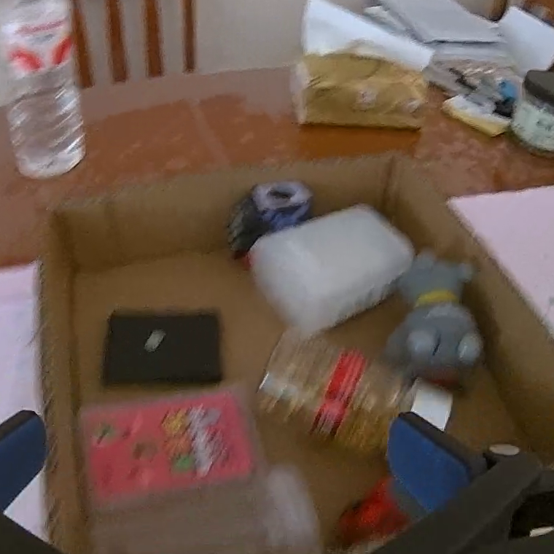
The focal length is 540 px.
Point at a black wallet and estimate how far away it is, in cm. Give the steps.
Pixel: (169, 346)
Edges: (104, 348), (219, 346)
Span in the image = √((219 - 104)² + (348 - 346)²) = 115 px
Physical span ≈ 6.5 cm
Depth = focal length × physical span / span in the image = 540 × 6.5 / 115 = 30.5 cm
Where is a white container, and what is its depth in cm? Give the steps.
Pixel: (323, 270)
Edges: (313, 219), (357, 313)
Span in the image = √((357 - 313)² + (313 - 219)²) = 104 px
Physical span ≈ 6.4 cm
Depth = focal length × physical span / span in the image = 540 × 6.4 / 104 = 33.2 cm
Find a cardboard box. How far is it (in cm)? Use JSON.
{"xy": [133, 248], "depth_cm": 35.9}
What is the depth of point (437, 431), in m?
0.12
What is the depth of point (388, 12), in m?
1.14
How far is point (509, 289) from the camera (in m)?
0.27
